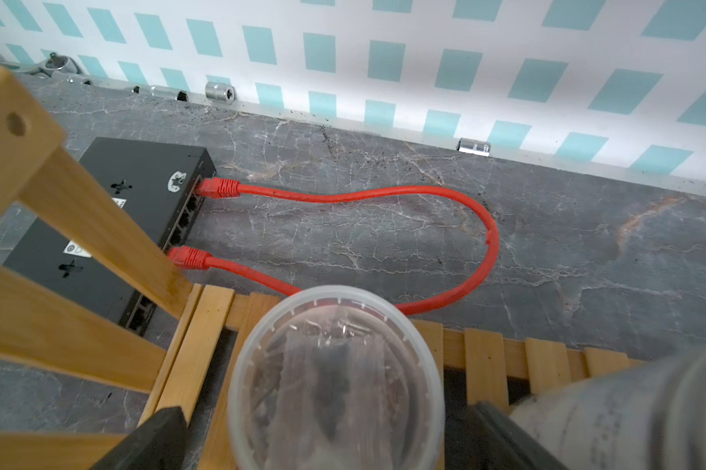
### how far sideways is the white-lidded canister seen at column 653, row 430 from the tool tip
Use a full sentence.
Seen from the wrist camera, the white-lidded canister seen at column 653, row 430 is offset from the fingertips by 73 millimeters to the right.

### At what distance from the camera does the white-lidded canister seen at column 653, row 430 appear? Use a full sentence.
From the viewpoint of this photo, the white-lidded canister seen at column 653, row 430 is 67 millimeters away.

